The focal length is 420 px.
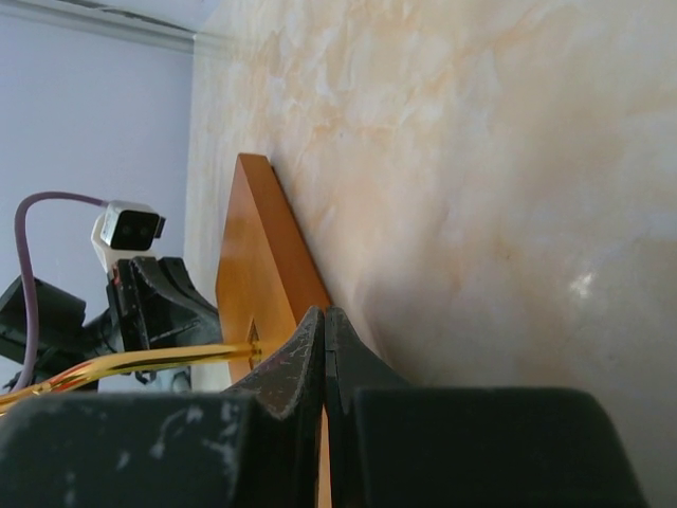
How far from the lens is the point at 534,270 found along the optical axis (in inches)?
3.55

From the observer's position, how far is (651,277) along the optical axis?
70 mm

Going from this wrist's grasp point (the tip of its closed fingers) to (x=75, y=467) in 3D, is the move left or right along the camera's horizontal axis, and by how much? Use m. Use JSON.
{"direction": "left", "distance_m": 0.016}

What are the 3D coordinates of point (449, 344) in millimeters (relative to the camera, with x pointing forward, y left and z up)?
(115, -31, -24)

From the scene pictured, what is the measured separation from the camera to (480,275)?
0.342 ft

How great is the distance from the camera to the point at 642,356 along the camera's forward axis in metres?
0.07

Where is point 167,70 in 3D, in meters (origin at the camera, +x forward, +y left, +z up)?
(0.692, 0.288, 0.315)

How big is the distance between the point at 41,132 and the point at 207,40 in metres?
0.34

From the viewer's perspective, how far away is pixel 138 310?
14.04 inches

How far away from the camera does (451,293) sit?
0.11 m

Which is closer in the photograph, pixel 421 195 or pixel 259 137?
pixel 421 195

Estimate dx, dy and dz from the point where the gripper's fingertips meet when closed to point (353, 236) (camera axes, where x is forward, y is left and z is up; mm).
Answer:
(16, -10, 28)

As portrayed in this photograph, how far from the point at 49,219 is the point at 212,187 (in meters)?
0.41

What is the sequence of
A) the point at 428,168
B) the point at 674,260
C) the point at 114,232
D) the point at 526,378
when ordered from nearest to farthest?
the point at 674,260 → the point at 526,378 → the point at 428,168 → the point at 114,232

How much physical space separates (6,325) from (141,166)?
428mm

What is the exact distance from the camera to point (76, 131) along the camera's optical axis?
2.188ft

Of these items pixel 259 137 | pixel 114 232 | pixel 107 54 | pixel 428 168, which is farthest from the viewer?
pixel 107 54

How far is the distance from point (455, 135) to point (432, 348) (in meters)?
0.06

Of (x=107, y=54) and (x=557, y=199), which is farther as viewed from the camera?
(x=107, y=54)

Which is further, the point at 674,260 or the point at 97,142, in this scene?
the point at 97,142

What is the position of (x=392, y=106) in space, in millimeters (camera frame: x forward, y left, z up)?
(141, -19, 51)

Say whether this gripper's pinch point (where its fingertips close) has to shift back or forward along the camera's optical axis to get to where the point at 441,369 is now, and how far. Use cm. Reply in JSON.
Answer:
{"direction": "back", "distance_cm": 3.2}

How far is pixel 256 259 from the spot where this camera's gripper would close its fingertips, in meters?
0.08

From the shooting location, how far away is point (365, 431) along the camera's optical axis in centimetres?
3.3

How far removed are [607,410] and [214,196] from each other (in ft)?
1.42

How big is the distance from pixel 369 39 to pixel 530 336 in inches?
4.80

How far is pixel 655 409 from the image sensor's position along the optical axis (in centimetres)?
6.9
